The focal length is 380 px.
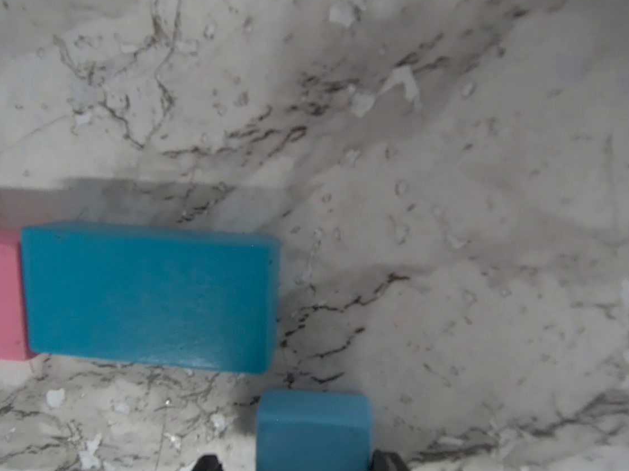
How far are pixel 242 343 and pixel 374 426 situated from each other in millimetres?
46

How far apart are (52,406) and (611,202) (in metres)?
0.157

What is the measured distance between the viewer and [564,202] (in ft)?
0.311

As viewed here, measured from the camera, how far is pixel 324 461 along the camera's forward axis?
0.087 meters

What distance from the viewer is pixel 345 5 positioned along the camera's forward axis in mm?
90

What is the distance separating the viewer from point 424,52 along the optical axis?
0.091m

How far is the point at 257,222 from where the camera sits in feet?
0.317

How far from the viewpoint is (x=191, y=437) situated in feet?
0.342

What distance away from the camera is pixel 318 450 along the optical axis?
3.43 inches

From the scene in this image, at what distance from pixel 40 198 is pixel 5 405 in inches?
2.39

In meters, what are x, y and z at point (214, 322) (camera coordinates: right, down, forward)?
(-0.024, 0.019, 0.086)

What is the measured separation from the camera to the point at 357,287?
9.8 cm

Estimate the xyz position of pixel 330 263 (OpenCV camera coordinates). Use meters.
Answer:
(0.004, 0.007, 0.098)

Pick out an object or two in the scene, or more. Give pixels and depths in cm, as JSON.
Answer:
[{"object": "teal block", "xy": [149, 294], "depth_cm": 8.5}]

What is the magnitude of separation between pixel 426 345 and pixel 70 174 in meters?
0.102
